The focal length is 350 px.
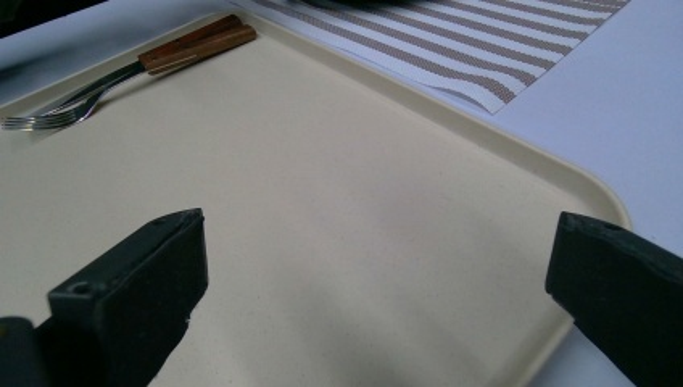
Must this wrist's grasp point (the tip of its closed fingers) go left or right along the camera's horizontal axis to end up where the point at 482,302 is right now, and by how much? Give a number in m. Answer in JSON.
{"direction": "right", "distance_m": 0.047}

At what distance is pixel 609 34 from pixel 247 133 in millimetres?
262

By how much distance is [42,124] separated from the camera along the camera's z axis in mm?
275

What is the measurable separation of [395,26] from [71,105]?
0.278m

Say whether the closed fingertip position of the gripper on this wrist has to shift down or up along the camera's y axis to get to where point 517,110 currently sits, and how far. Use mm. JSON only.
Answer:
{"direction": "up", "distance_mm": 56}

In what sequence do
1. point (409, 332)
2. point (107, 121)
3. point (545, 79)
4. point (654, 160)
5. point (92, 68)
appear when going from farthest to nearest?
1. point (92, 68)
2. point (107, 121)
3. point (545, 79)
4. point (654, 160)
5. point (409, 332)

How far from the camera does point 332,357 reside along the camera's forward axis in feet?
0.442

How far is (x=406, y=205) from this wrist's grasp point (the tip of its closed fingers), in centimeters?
6.6

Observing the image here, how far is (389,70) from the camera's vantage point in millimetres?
256

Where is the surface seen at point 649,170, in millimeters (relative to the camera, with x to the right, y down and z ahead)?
(150, -11, 169)

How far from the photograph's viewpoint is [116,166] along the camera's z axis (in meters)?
0.230

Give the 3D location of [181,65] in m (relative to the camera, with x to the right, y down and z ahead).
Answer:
(-0.137, -0.110, 0.299)

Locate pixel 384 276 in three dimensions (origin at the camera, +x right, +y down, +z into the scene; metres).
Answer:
(0.019, 0.036, 0.152)

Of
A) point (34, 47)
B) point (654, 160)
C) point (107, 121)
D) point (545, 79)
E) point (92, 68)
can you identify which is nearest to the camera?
point (654, 160)

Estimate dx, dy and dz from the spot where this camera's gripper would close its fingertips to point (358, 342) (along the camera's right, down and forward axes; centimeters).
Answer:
(-0.2, 5.2, 2.4)

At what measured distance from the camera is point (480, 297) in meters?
0.140

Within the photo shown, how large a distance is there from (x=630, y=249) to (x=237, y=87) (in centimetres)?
25.8

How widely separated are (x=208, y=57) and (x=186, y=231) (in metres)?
0.278

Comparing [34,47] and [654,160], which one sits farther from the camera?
[34,47]

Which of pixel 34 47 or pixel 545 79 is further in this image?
pixel 34 47

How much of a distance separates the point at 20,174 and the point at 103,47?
184 mm

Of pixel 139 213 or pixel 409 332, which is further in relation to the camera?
pixel 139 213

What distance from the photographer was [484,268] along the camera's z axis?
0.482 ft

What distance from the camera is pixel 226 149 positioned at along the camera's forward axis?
0.732ft

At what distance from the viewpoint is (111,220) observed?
0.200m

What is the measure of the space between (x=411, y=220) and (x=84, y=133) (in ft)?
0.824

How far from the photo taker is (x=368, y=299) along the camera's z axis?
5.79 inches
